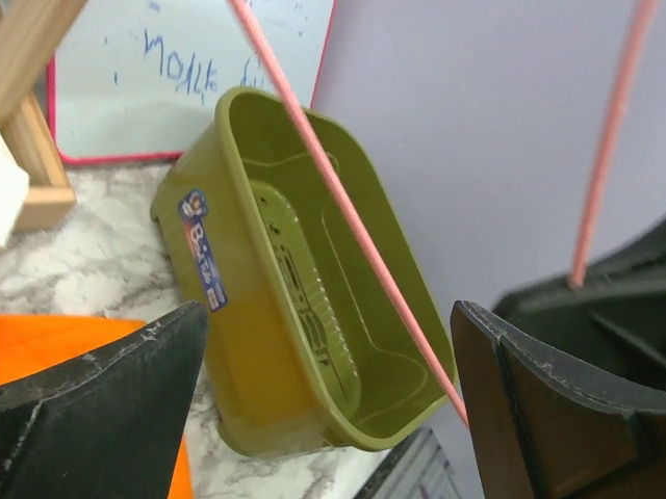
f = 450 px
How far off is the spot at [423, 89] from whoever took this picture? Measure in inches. 26
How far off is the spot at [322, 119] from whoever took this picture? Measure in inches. 23
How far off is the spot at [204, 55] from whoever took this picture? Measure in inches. 21
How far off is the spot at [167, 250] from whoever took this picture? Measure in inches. 20
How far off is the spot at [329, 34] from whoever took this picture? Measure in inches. 28
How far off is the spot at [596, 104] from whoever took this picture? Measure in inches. 22
